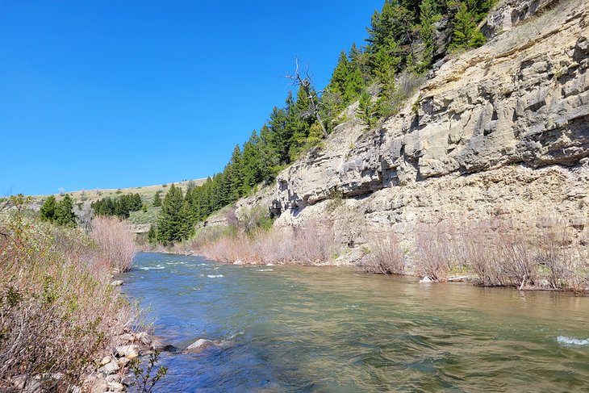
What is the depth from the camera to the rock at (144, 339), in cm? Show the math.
Opposite edges: (135, 334), (152, 342)
Real size across the view ≈ 36.1 cm
Size in the image = √((152 − 135)² + (342 − 334)²) = 19 px
Focal length ≈ 370 px
Depth = focal length × real size / size in the image = 370 × 36.1 / 19 = 703.0 cm
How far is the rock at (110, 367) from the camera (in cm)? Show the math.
Opposite edges: (99, 372), (118, 361)
Real size across the view ≈ 29.8 cm
Size in the image = √((118 − 99)² + (372 − 361)²) = 22 px
Depth = focal length × real size / size in the image = 370 × 29.8 / 22 = 501.2 cm
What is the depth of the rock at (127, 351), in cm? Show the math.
Opposite edges: (116, 353), (139, 350)
Real size across the view ≈ 38.4 cm
Size in the image = √((139 − 116)² + (353 − 350)²) = 23 px
Depth = focal length × real size / size in the image = 370 × 38.4 / 23 = 617.7 cm
